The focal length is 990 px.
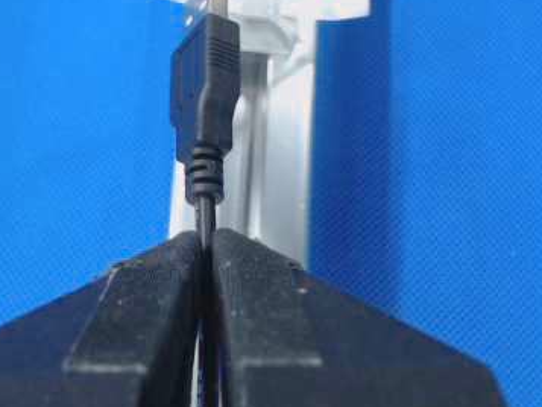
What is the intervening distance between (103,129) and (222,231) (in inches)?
3.93

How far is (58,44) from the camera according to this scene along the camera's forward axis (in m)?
0.247

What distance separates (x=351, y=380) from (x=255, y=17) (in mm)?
136

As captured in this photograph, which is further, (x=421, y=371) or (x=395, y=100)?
(x=395, y=100)

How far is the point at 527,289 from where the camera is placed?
23.6cm

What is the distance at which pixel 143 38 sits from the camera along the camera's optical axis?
25.0 centimetres

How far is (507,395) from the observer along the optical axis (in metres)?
0.227

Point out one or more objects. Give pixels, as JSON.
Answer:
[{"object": "wire", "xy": [207, 129]}]

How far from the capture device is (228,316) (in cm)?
11.2

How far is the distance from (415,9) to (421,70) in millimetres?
18

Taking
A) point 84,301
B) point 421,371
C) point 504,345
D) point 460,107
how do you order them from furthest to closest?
1. point 460,107
2. point 504,345
3. point 84,301
4. point 421,371

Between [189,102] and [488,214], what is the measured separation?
0.109m

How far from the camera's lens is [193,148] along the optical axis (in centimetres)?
15.0

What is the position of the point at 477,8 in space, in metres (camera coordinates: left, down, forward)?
(-0.054, -0.051, 0.262)

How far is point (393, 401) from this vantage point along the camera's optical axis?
0.282 feet

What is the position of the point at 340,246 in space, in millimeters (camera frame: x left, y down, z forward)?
(-17, 10, 236)

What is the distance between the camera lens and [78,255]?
0.229 metres

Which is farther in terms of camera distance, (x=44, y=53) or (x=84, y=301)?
(x=44, y=53)
